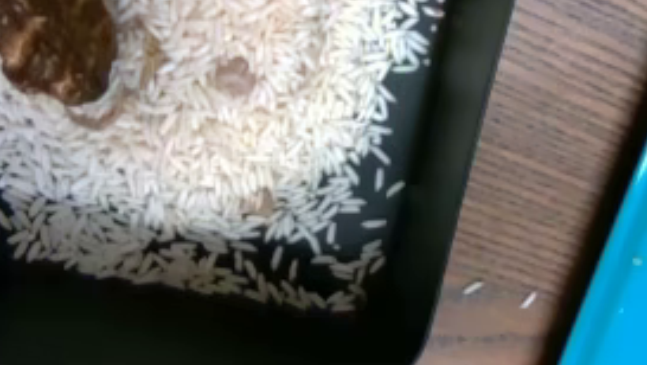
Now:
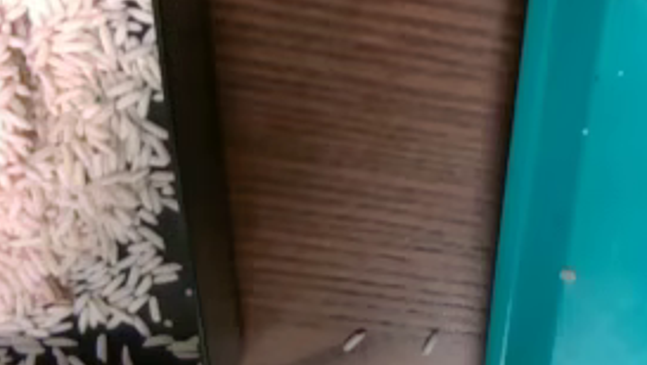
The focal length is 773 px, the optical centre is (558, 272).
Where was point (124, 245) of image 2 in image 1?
[328, 176]
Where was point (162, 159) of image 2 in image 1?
[382, 116]
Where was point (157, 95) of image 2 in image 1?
[399, 67]
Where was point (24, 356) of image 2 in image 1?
[209, 253]
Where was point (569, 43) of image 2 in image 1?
out of view
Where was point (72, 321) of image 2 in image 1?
[261, 230]
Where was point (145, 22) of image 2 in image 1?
[408, 13]
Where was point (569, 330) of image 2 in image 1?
[630, 304]
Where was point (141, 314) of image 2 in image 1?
[319, 235]
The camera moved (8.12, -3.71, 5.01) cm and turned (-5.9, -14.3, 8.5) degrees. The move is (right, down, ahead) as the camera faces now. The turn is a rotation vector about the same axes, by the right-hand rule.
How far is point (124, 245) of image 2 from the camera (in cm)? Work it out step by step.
Match in image 1: (328, 176)
Lens distortion: small
Without the rotation = (328, 176) rotated by (5.9, 14.3, -8.5) degrees = (508, 120)
Parallax in x = 508 - 124 = 384 px
Pixels from centre = 508 - 558 = -50 px
Depth = (focal length * move right - pixels from centre * move ahead) / parallax = (773 * 8.12 - (-50) * 5.01) / 384 = (6276.76 - (-250.5)) / 384 = 6527.26 / 384 = 17.0 cm
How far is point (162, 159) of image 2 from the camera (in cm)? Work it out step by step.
Match in image 1: (382, 116)
Lens distortion: small
Without the rotation = (382, 116) rotated by (5.9, 14.3, -8.5) degrees = (549, 50)
Parallax in x = 549 - 162 = 387 px
Pixels from centre = 549 - 558 = -9 px
Depth = (focal length * move right - pixels from centre * move ahead) / parallax = (773 * 8.12 - (-9) * 5.01) / 387 = (6276.76 - (-45.09)) / 387 = 6321.85 / 387 = 16.3 cm
